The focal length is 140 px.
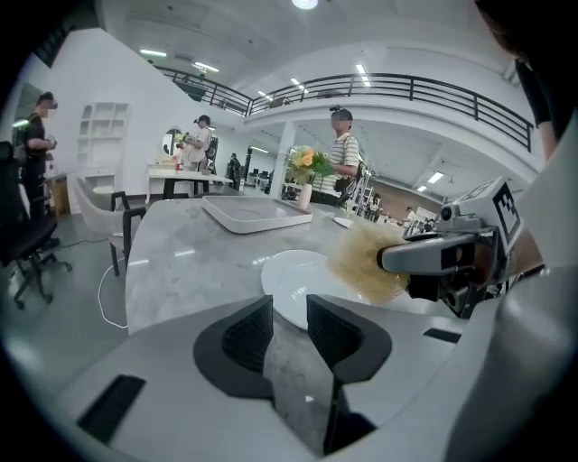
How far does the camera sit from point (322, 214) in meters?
0.663

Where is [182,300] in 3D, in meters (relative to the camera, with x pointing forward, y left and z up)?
(0.106, 0.107, -0.072)

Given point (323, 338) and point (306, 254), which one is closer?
point (323, 338)

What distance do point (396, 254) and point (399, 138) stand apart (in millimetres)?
3912

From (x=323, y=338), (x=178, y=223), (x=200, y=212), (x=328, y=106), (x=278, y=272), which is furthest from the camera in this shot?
(x=328, y=106)

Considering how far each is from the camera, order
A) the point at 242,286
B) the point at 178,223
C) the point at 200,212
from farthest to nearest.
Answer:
the point at 200,212 > the point at 178,223 > the point at 242,286

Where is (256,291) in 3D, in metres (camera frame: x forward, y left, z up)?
(0.149, 0.040, -0.072)

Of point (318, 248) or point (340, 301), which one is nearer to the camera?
point (340, 301)

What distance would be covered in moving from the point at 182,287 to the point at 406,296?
343 millimetres

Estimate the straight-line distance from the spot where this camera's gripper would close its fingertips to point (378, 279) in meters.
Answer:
0.083

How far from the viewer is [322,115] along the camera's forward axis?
7.999ft

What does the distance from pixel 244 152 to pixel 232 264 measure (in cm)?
564.5

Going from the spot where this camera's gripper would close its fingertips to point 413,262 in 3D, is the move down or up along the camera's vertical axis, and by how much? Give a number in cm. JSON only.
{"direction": "up", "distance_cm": 2.4}

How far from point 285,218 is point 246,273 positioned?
0.208m

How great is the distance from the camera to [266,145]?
4.711m

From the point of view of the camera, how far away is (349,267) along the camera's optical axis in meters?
0.134

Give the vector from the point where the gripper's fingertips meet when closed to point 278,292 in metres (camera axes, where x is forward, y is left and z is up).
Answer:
(0.039, 0.021, -0.020)

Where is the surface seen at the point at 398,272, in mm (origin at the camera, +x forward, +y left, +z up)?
(105, -102, -40)

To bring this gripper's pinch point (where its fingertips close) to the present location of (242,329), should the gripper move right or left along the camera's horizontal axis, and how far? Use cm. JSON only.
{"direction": "left", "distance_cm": 3.5}

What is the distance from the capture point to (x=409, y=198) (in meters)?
4.139

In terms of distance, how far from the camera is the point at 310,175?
616mm

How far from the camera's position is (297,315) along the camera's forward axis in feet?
0.410

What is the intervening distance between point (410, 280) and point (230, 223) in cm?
28.8

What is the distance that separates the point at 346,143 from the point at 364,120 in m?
1.896

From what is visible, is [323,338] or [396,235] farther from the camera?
[396,235]

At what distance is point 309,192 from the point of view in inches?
25.95

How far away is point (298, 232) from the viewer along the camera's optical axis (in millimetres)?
359
